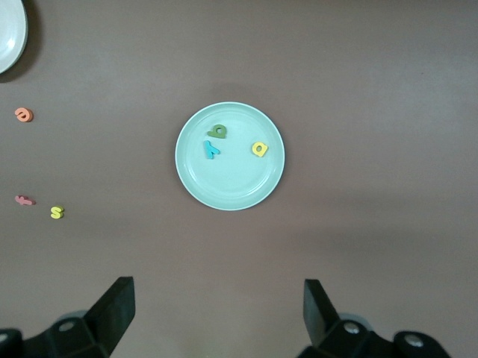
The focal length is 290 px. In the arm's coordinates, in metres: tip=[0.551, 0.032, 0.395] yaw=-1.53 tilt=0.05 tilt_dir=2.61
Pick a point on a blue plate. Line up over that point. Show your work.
Blue plate: at (234, 180)
Where the gripper would land: (239, 178)
Gap right in the picture ≈ -0.008 m
Gap up in the picture ≈ -0.005 m
Picture right, in the arm's axes = (cos(yaw), sin(yaw)) = (cos(-1.53), sin(-1.53)) = (0.041, -0.999)
Picture up, in the arm's axes = (-sin(yaw), cos(yaw)) = (0.999, 0.041)
Move = gap right × picture right + gap up × picture up = -0.008 × (0.041, -0.999) + (-0.005) × (0.999, 0.041) = (-0.005, 0.008) m
New position = tip + move = (0.551, 0.032) + (-0.005, 0.008) = (0.546, 0.040) m
Length of the move = √((-0.005)² + 0.008²) = 0.009 m
Lined up to begin with (within 0.02 m)? 0.009 < 0.02, so yes
